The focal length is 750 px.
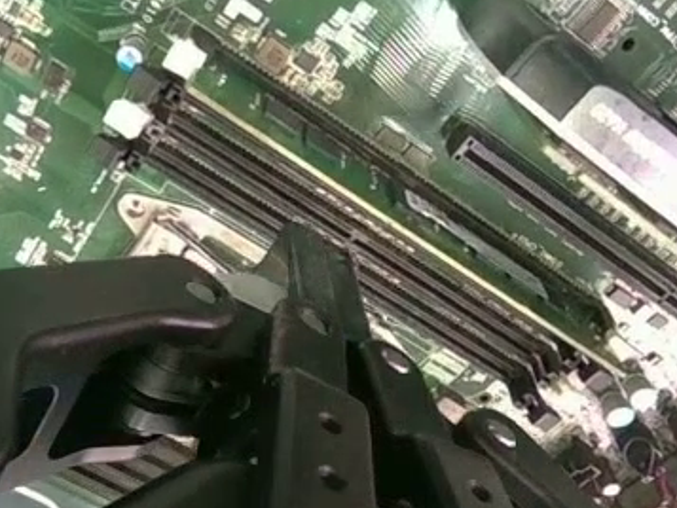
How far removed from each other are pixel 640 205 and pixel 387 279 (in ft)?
0.323

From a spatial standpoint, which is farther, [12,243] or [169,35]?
[12,243]

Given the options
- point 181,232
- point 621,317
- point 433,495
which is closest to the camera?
point 433,495

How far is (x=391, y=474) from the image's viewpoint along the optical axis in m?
0.102

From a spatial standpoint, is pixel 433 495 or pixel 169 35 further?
pixel 169 35

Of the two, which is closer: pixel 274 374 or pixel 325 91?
pixel 274 374

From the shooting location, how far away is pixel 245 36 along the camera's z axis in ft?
0.622

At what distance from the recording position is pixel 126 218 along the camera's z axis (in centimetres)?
21.2

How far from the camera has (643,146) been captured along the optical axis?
0.130 meters

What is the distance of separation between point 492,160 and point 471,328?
60mm

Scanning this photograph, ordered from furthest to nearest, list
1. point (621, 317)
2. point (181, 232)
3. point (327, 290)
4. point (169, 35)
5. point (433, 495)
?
point (621, 317) → point (181, 232) → point (169, 35) → point (327, 290) → point (433, 495)

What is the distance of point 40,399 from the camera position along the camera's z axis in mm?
90

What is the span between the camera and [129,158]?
0.617 ft

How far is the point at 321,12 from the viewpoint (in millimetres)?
187

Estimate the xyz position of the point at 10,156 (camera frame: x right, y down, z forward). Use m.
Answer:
(-0.091, -0.027, 0.203)

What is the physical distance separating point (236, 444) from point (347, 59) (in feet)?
0.398

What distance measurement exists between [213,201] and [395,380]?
0.106 metres

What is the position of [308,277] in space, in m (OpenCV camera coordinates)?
(-0.006, 0.004, 0.140)

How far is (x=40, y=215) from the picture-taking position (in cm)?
21.2

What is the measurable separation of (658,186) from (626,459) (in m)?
0.149

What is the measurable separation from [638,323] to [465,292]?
54mm

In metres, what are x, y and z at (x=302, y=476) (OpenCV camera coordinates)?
(-0.004, 0.024, 0.079)

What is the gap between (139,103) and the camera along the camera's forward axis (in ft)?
0.597
